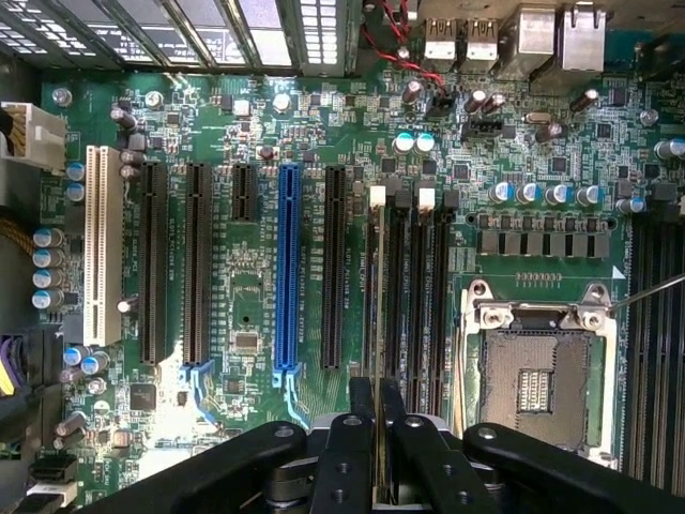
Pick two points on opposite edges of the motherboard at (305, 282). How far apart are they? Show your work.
Real size ~ 26.8 cm
Endpoints: (47, 287), (628, 278)
Size in the image = sqrt((628 - 47)**2 + (287 - 278)**2) = 581 px
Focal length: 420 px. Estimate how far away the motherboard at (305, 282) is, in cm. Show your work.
Distance = focal length * real size / size in the image = 420 * 26.8 / 581 = 19.4 cm
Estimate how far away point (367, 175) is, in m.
0.194
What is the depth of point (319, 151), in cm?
19.4
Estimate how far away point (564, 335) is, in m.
0.195
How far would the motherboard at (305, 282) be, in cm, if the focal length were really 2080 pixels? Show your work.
Distance = focal length * real size / size in the image = 2080 * 26.8 / 581 = 95.9 cm
